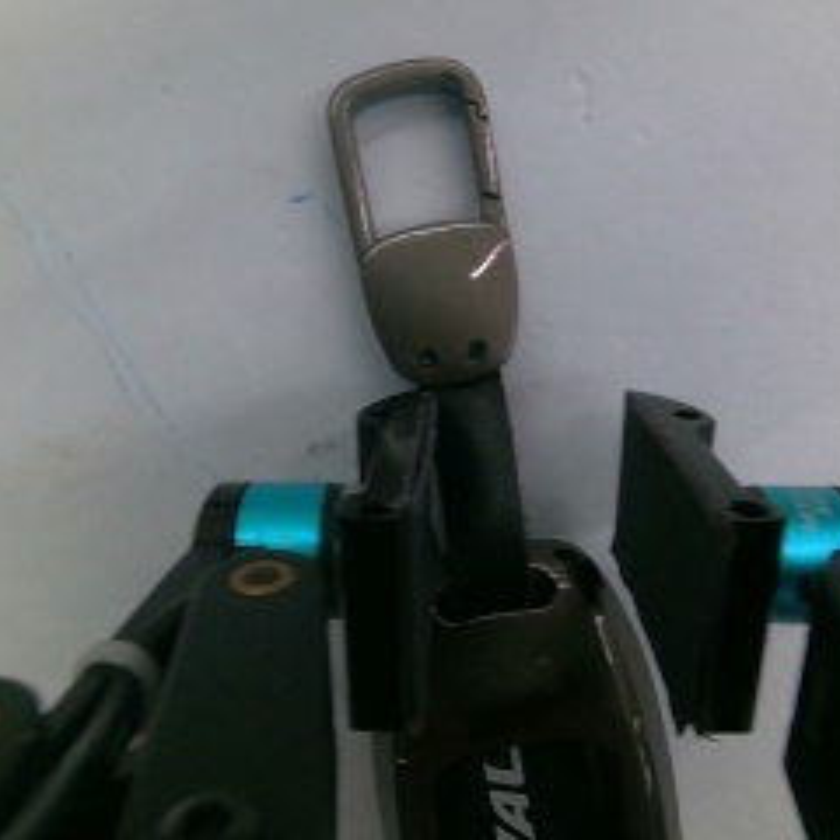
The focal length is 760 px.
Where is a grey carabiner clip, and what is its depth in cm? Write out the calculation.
Location: (435, 267)
Endpoints: (355, 237), (503, 207)
Span in pixels = √((503 − 355)² + (237 − 207)²) = 151 px
Physical span ≈ 2.1 cm
Depth = focal length × physical span / span in pixels = 760 × 2.1 / 151 = 10.6 cm
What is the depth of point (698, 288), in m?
0.109
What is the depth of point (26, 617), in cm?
11.4
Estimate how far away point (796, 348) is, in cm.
11.1
